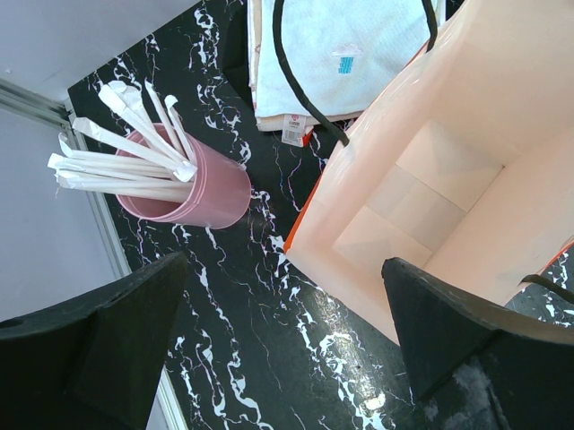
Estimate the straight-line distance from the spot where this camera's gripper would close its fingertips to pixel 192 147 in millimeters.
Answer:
244

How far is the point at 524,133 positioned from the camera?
1.104 ft

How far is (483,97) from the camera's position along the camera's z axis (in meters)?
0.329

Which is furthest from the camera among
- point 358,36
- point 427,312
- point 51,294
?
point 51,294

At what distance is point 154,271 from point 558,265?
0.461 meters

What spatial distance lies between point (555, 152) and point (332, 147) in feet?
0.848

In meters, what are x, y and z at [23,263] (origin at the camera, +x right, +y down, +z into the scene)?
(-0.348, 0.060, 0.455)

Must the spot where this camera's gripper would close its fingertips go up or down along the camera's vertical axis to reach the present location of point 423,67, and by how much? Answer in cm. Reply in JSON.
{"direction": "up", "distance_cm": 11.9}

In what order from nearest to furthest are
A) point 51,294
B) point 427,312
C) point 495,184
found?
1. point 427,312
2. point 495,184
3. point 51,294

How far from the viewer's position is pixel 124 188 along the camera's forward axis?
36.8 cm

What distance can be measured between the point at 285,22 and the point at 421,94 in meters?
0.255

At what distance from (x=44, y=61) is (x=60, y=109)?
0.331 feet

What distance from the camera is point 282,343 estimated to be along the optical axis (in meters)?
0.476

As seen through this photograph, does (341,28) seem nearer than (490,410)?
No

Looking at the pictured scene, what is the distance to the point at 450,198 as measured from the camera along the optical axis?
1.435ft

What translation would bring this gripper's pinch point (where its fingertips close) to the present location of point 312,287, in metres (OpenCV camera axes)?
(0.035, 0.073, 0.322)

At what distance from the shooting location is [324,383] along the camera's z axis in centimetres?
45.8

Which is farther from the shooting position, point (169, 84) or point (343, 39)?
point (169, 84)

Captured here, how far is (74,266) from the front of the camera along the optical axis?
0.528 m

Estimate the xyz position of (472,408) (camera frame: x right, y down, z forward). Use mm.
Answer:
(42, 44, 79)

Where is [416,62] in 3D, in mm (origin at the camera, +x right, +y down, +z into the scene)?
(79, -96, 213)

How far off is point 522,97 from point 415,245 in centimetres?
20.8

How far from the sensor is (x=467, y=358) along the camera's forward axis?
0.266ft

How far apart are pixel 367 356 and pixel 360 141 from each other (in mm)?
316

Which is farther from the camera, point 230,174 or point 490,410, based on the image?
point 230,174

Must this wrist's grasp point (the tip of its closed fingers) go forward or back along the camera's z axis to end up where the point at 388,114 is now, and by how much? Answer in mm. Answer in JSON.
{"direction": "forward", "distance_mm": 106}

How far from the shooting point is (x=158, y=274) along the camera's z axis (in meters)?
0.119
